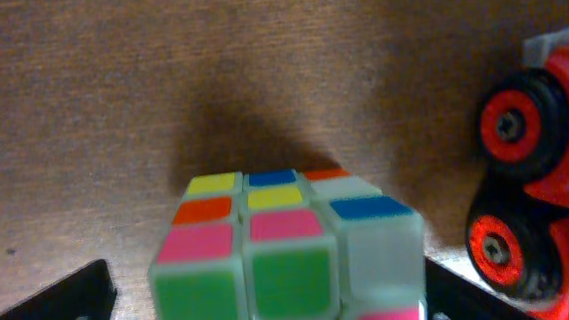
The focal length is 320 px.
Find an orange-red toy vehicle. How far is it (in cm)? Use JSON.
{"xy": [523, 224], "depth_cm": 9.6}
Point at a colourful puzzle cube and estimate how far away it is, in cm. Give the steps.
Pixel: (290, 255)
Edges: (244, 269), (337, 264)
Apparent size = √((337 − 244)² + (269 − 264)²) = 93 px
True size ≈ 1.8 cm
Depth = focal length × true size ÷ apparent size = 320 × 1.8 ÷ 93 = 6.2 cm
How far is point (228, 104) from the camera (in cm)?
11.4
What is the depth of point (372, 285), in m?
0.064
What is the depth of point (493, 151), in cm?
10.4
